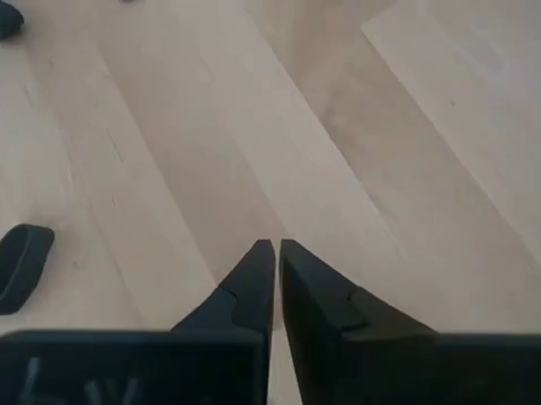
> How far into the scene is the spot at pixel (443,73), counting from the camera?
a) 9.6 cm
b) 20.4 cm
b) 20.4 cm
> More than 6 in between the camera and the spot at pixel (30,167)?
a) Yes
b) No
a) Yes
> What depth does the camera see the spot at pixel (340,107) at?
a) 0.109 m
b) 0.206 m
b) 0.206 m
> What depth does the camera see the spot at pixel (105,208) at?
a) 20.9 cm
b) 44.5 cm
a) 20.9 cm
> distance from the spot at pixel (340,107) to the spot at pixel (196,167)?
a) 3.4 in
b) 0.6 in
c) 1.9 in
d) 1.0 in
a) 3.4 in
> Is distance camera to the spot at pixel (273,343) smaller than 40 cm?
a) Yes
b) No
a) Yes
